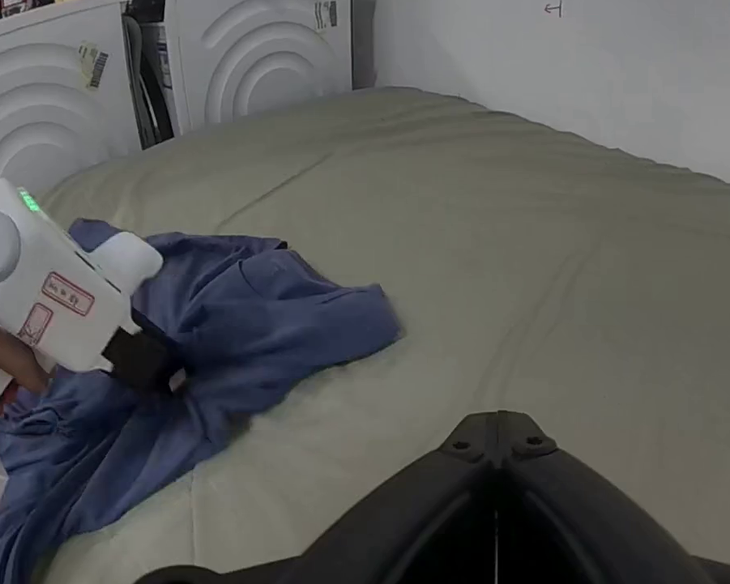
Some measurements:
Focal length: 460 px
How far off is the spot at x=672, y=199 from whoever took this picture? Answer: ~23.8 in
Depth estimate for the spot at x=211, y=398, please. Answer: ~15.1 in
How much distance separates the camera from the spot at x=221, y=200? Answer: ~27.0 in
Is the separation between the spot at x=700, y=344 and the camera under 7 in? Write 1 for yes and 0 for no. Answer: 0
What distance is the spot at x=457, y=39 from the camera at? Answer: ~43.1 in
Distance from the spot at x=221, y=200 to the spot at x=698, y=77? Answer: ~36.2 in
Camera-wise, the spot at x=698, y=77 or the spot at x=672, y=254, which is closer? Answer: The spot at x=672, y=254
